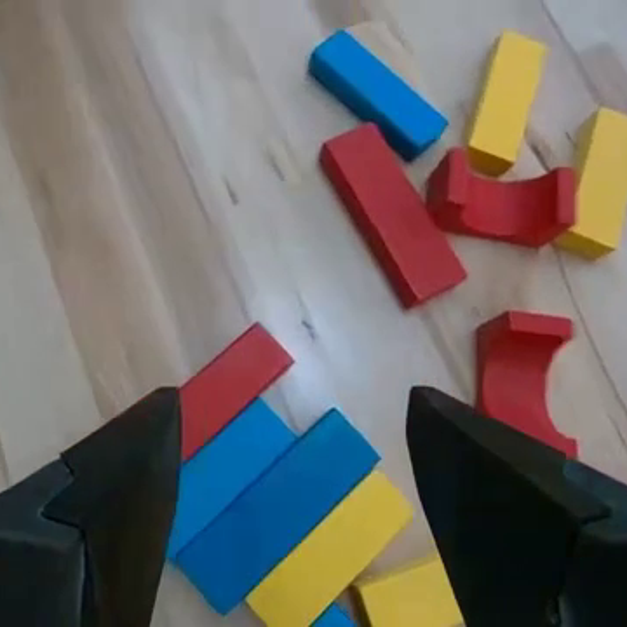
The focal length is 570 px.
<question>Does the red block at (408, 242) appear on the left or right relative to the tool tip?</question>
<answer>Right for the red block at (408, 242).</answer>
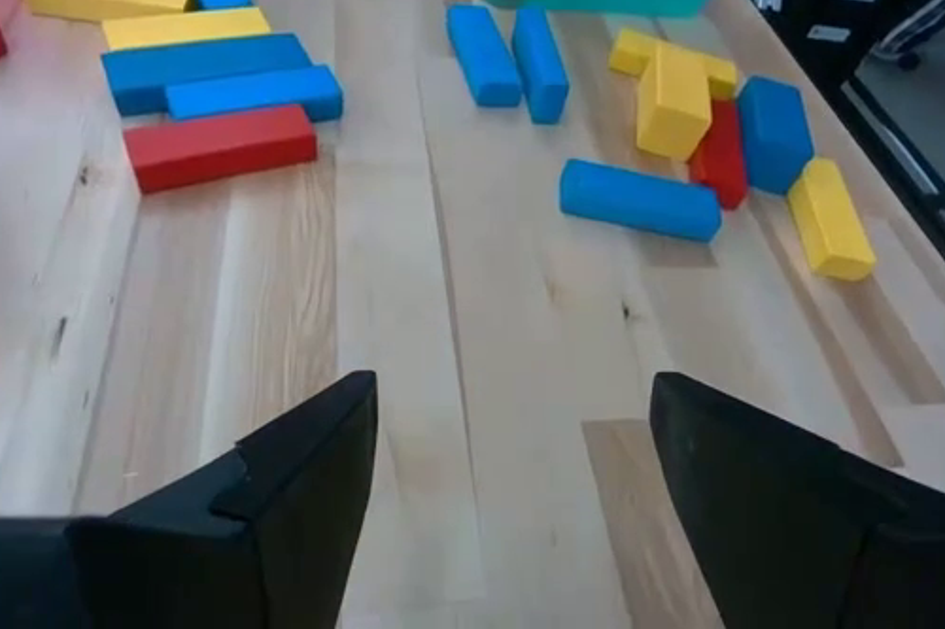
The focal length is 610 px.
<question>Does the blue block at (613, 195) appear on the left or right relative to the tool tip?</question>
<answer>Right for the blue block at (613, 195).</answer>
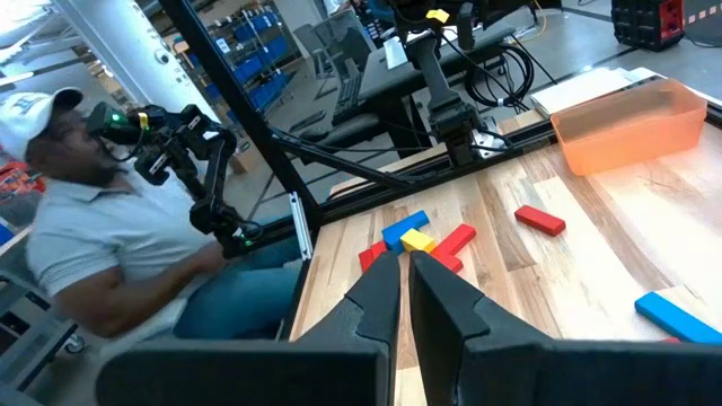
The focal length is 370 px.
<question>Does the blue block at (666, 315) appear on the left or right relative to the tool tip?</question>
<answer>Right for the blue block at (666, 315).</answer>
